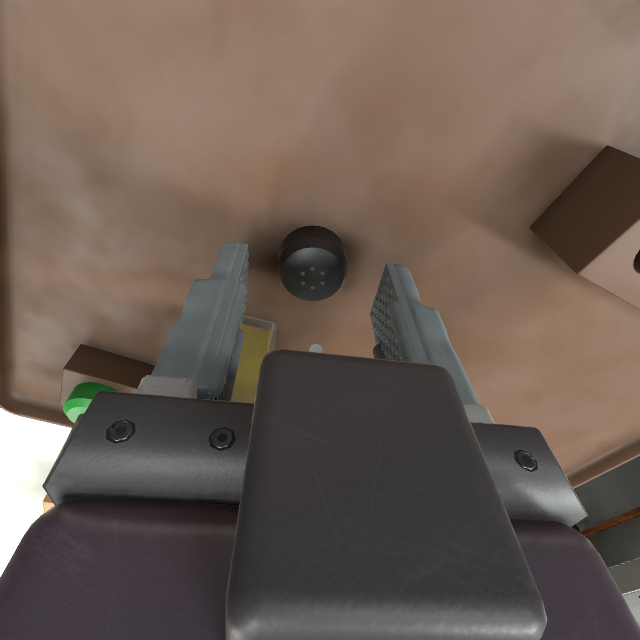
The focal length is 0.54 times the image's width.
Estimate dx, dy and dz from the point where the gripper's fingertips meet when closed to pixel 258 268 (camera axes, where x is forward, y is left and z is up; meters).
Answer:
(0.020, 0.028, 0.008)

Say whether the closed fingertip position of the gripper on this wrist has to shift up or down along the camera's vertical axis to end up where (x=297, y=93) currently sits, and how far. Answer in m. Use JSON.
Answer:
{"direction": "up", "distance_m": 0.065}

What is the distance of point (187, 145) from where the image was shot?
0.463 feet

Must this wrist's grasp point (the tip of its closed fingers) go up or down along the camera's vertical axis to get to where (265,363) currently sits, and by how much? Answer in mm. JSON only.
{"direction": "down", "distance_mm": 23}

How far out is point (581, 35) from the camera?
12.1 cm

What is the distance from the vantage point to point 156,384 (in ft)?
0.27

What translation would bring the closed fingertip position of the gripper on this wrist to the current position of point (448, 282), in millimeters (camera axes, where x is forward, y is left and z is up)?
(27, -68, 2)

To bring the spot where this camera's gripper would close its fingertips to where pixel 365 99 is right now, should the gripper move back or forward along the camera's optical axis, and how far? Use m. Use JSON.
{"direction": "back", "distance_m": 0.025}

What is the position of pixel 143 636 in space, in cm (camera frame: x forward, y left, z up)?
(4.4, 2.1, -3.9)

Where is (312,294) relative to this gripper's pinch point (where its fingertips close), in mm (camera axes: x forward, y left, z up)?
(7, 1, -5)

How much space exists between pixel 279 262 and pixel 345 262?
0.096 ft

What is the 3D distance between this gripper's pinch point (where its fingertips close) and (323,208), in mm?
32

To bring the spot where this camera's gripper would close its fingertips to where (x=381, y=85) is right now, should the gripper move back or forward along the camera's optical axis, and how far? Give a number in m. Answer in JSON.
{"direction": "back", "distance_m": 0.028}

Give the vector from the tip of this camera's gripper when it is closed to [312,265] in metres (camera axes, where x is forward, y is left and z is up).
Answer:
(-0.003, 0.001, 0.006)

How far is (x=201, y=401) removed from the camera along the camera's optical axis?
7.2 cm

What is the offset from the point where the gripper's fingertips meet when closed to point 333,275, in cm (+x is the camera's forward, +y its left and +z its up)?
(0.1, -0.9, 0.3)

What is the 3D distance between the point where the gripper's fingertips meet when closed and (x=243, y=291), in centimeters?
4.3

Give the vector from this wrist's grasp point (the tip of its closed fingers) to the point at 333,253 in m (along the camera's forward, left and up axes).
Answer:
(-0.004, -0.008, 0.011)

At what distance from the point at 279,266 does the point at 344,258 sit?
1.14 inches

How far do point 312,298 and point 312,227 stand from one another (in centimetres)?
3.2
